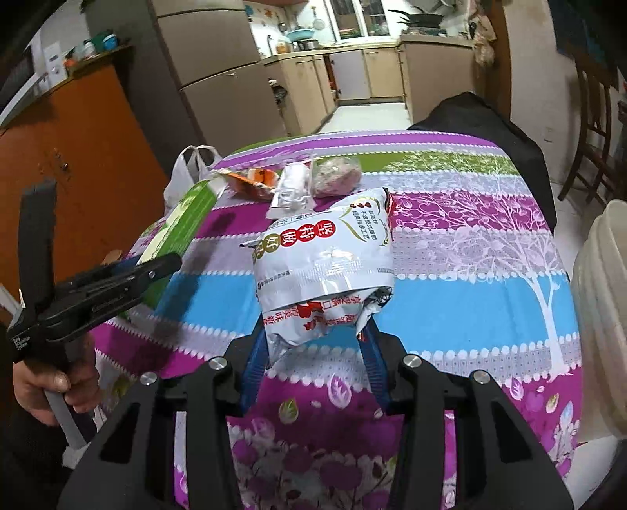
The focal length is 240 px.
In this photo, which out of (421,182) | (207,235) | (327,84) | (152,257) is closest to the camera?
(152,257)

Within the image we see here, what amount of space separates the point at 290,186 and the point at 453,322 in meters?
0.21

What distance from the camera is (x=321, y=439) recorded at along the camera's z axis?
120mm

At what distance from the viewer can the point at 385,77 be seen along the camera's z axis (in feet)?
7.22

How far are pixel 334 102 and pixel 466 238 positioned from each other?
9.777 ft

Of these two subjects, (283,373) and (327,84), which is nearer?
(283,373)

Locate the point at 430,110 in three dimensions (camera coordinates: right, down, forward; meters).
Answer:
(0.749, -0.970, 1.223)

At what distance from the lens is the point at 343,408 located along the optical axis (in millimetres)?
132

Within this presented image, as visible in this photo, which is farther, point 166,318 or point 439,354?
point 166,318

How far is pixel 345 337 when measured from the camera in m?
0.17

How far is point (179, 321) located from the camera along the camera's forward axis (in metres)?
0.21

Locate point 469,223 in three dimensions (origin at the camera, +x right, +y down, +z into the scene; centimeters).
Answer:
(15.5, -3.6, 20.4)

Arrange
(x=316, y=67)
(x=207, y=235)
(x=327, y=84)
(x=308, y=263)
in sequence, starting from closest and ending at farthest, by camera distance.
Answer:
(x=308, y=263), (x=207, y=235), (x=316, y=67), (x=327, y=84)

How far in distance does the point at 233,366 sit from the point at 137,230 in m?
1.00

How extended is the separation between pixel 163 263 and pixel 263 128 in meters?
1.15

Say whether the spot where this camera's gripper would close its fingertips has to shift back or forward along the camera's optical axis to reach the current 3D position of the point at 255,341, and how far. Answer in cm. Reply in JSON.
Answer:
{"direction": "back", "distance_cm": 3.7}

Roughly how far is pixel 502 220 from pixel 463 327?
0.14 metres

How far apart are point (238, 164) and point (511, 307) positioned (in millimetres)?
491

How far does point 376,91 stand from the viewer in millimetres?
2401

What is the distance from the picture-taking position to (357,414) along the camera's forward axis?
0.13 metres

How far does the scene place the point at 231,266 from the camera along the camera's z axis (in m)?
0.24

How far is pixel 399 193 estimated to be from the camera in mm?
260

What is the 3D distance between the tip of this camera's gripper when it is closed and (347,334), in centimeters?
4.7

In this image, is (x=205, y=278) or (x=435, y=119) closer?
(x=205, y=278)

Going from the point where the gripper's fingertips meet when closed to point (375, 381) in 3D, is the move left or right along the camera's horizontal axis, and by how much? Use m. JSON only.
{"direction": "right", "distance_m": 0.021}

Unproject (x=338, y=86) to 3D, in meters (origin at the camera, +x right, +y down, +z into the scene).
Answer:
(0.286, -2.193, 2.473)

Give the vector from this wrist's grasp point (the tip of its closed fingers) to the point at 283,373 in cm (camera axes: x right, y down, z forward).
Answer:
(-2.4, 4.6, 2.8)
